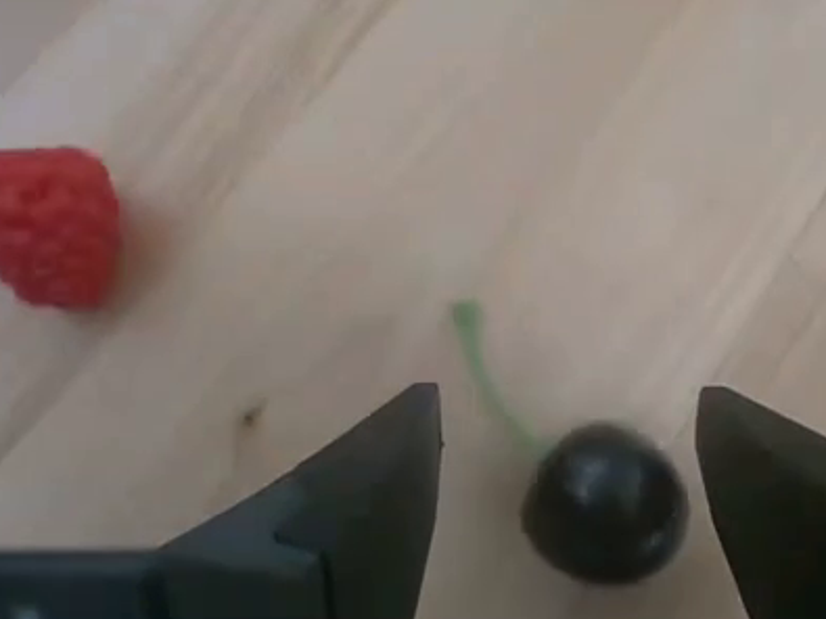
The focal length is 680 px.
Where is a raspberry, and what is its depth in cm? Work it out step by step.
Location: (38, 224)
Edges: (36, 149), (36, 304)
Size in the image = 304 - 149 = 155 px
Real size ≈ 2.5 cm
Distance from the camera = focal length · real size / size in the image = 680 · 2.5 / 155 = 11.0 cm
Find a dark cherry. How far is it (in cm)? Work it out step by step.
Location: (607, 502)
Edges: (535, 470), (679, 542)
Size in the image = √((679 - 535)² + (542 - 470)²) = 161 px
Real size ≈ 2.7 cm
Distance from the camera = focal length · real size / size in the image = 680 · 2.7 / 161 = 11.4 cm
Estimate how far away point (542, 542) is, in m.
0.12
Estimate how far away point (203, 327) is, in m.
0.12
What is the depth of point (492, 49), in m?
0.14
